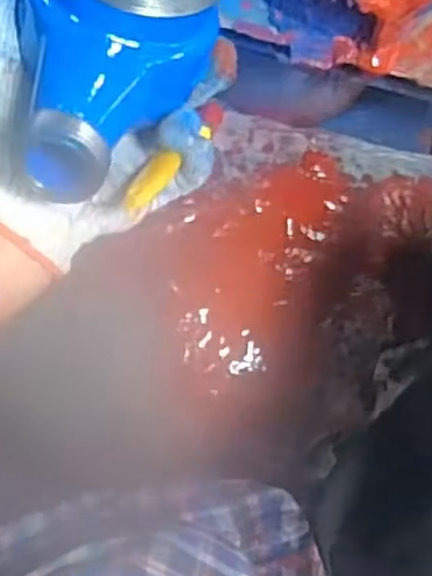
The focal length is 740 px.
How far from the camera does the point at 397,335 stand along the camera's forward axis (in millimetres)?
754

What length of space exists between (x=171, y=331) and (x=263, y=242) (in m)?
0.13

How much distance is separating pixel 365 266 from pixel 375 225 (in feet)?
0.14

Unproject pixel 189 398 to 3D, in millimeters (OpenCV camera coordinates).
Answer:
(-27, 109, 721)

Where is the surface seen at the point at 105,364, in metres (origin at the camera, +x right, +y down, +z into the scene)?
(-0.109, 0.074, 0.708)

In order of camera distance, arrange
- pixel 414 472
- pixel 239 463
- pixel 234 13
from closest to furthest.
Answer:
pixel 414 472 → pixel 234 13 → pixel 239 463

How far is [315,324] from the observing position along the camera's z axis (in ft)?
2.47

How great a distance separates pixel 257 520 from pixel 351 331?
0.31m

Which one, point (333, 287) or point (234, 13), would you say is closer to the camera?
point (234, 13)

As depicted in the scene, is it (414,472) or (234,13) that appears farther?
(234,13)

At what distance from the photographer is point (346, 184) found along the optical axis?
0.78 m

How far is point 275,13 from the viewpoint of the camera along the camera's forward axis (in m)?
0.57

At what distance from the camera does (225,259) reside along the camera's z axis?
2.497 feet

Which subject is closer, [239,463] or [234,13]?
[234,13]

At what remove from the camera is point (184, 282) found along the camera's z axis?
2.461ft

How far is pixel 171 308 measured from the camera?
0.74 metres

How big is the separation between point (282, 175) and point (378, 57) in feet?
0.72

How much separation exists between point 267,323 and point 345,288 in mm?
85

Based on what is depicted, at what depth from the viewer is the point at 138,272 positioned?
2.422 ft

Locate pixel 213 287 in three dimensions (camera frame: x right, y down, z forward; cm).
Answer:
(-0.5, 0.0, 75.6)

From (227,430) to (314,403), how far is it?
8.7cm

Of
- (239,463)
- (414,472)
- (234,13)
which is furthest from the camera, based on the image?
(239,463)

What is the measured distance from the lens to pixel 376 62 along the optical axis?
1.880ft
